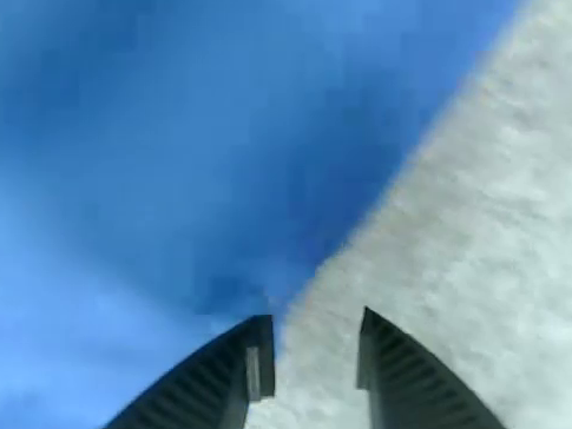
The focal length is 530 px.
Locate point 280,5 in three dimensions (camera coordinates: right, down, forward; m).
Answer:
(-0.001, -0.043, 0.113)

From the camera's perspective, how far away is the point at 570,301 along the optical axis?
5.90 inches

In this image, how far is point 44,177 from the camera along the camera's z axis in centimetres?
12.9

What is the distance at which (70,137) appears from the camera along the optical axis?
0.411ft

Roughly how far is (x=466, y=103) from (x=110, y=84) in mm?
81

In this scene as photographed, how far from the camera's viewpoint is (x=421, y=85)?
0.12 meters

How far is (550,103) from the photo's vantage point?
124 mm

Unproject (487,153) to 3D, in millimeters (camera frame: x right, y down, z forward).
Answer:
(49, -15, 130)

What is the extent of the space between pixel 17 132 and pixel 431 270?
108 mm

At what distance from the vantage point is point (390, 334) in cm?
12.1

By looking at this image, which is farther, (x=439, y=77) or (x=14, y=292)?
(x=14, y=292)

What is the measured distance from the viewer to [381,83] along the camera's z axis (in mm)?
121

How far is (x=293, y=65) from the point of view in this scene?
119 mm

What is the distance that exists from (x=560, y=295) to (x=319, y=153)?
0.269 ft

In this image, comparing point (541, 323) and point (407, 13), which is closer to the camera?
point (407, 13)

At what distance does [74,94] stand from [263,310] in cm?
7.2
